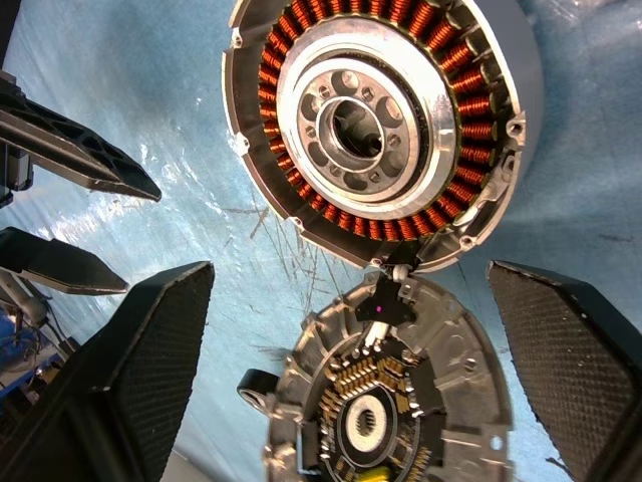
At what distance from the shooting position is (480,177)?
10.3 centimetres

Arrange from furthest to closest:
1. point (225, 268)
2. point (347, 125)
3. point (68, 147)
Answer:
point (225, 268) > point (68, 147) > point (347, 125)

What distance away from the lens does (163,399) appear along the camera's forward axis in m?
0.071

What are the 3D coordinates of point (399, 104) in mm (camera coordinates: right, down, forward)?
(20, -36, 101)

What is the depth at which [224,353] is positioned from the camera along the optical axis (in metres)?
0.342

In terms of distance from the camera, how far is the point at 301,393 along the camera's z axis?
0.460ft

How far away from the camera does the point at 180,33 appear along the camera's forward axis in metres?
0.202

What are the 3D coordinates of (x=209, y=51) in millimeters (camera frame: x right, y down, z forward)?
(-57, -97, 196)

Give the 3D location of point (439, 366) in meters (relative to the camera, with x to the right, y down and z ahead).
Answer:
(0.033, 0.035, 0.109)

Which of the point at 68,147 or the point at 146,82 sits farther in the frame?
the point at 146,82

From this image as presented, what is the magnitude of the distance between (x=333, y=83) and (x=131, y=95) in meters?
0.202

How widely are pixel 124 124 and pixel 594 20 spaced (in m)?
0.280

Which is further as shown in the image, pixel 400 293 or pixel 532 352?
pixel 400 293

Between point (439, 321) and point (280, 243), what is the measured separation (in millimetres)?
121

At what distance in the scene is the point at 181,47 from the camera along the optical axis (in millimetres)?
207

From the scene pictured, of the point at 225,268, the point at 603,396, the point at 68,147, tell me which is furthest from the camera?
the point at 225,268

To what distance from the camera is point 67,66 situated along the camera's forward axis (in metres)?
0.288

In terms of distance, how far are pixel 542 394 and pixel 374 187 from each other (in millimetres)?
70

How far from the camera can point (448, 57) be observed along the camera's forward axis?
0.305 ft

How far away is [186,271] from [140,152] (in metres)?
0.228

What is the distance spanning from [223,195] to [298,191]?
10.1 centimetres

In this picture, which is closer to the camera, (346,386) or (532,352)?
(532,352)

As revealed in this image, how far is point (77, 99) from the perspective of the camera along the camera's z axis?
30.4 centimetres
